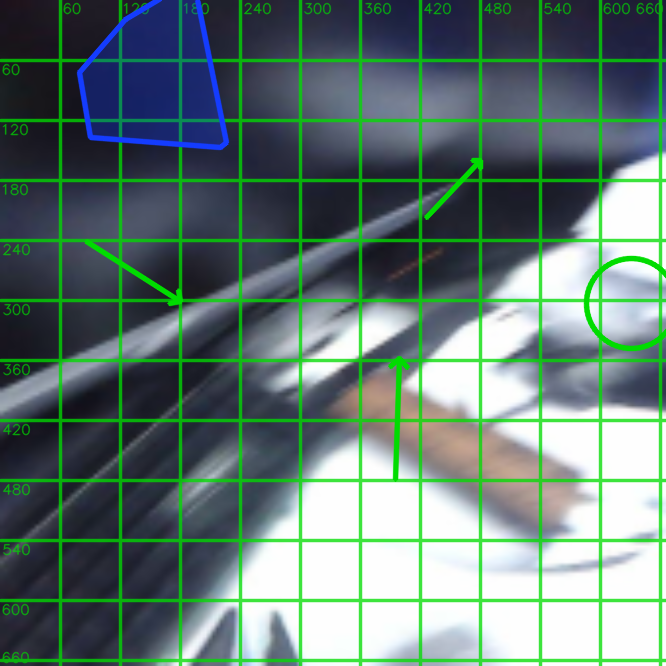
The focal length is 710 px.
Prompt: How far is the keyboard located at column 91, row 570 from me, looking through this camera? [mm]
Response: about 417 mm

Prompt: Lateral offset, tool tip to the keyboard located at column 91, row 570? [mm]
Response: 127 mm left

